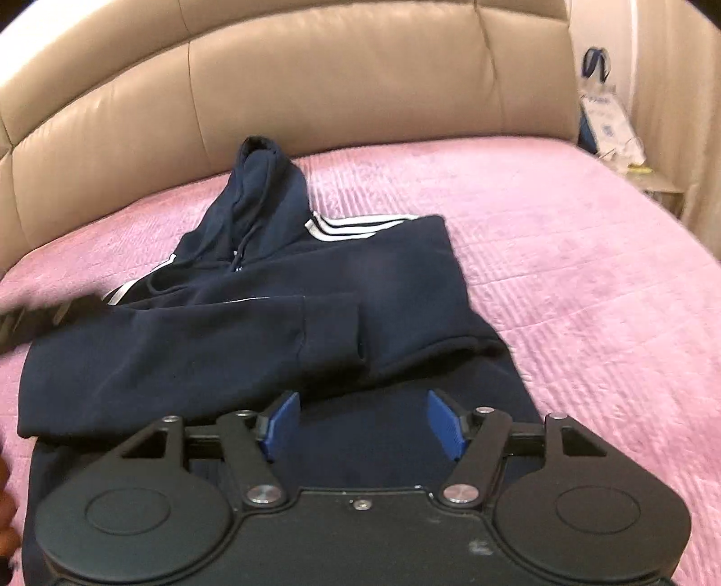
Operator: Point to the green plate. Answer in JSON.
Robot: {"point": null}
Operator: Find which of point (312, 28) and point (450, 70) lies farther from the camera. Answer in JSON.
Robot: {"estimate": "point (450, 70)"}
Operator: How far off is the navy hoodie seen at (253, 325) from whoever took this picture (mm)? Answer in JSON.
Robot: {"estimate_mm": 208}
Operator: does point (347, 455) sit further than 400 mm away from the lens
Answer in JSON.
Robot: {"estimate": false}
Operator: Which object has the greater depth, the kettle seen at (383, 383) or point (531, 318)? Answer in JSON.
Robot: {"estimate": null}
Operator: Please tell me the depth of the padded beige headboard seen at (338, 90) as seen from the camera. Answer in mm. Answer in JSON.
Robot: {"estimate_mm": 578}
